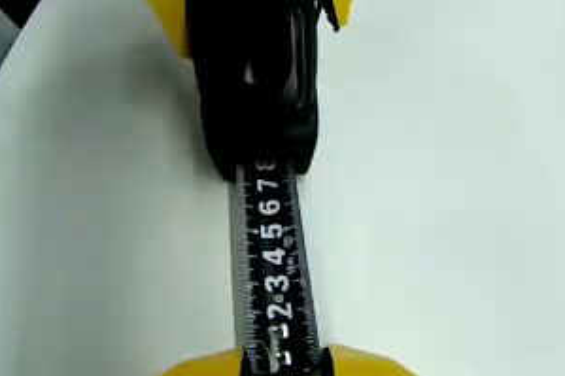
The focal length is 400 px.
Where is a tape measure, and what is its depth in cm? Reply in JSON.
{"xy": [280, 339], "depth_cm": 12.0}
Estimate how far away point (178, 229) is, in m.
0.16
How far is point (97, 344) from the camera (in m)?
0.13
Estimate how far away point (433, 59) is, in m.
0.22
